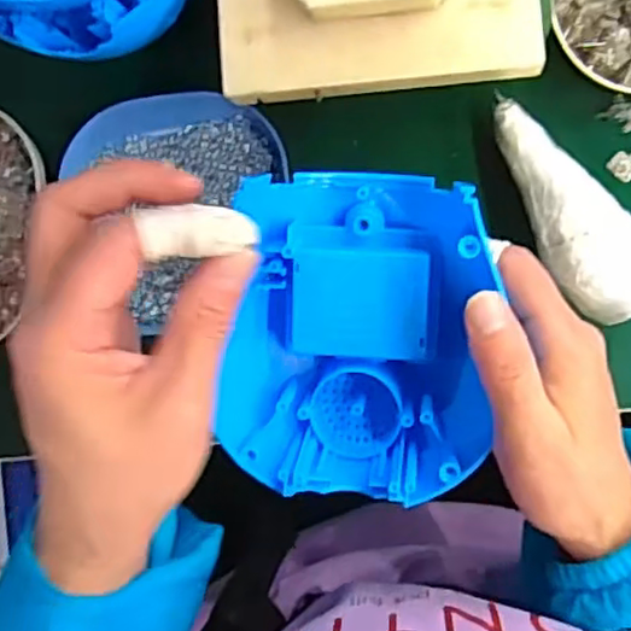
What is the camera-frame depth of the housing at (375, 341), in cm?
33.8
